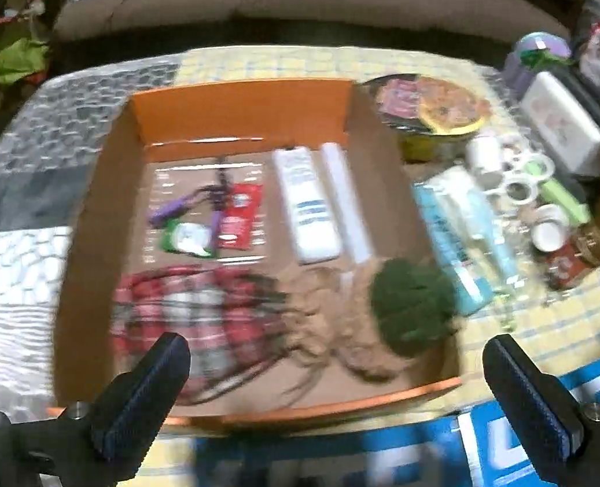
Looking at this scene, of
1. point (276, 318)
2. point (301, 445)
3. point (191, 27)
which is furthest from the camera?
point (191, 27)

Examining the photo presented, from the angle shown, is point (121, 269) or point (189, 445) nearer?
point (189, 445)

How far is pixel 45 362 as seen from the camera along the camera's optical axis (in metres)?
0.255

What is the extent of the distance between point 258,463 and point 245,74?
50.0cm

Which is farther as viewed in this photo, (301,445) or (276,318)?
(276,318)

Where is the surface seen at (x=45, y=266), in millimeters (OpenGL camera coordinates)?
(-272, -26, -310)

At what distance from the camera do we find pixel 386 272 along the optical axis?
0.709 ft

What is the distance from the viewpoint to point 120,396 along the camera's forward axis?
0.075 meters

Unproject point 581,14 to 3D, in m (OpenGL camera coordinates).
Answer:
(0.553, 0.465, -0.434)

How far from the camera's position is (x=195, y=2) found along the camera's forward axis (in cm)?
83.3

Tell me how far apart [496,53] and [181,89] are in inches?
45.93

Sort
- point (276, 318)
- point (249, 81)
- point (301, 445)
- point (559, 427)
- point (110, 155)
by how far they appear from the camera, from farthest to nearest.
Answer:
point (249, 81)
point (110, 155)
point (276, 318)
point (301, 445)
point (559, 427)

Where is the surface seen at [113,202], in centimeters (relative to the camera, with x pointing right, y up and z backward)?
(-17.0, 3.6, -29.1)

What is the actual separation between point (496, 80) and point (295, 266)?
21.81 inches

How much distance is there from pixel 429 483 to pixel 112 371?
9.66 inches

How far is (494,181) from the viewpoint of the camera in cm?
34.3

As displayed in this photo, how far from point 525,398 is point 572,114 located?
494 mm

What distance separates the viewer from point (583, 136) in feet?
1.179

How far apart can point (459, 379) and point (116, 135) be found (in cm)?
33.7

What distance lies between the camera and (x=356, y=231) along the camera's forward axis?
32.9cm

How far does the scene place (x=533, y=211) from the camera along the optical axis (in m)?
0.326

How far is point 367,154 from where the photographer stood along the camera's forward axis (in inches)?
13.17

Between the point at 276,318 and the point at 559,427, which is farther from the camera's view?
the point at 276,318
